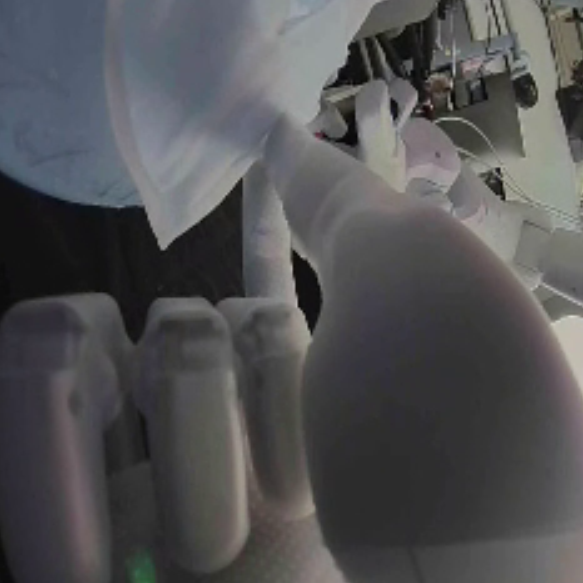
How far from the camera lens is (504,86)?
1152 mm

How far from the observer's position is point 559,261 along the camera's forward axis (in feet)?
1.300

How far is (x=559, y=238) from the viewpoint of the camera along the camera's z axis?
0.400 metres

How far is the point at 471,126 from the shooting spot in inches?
47.72

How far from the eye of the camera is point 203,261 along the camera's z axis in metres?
1.426
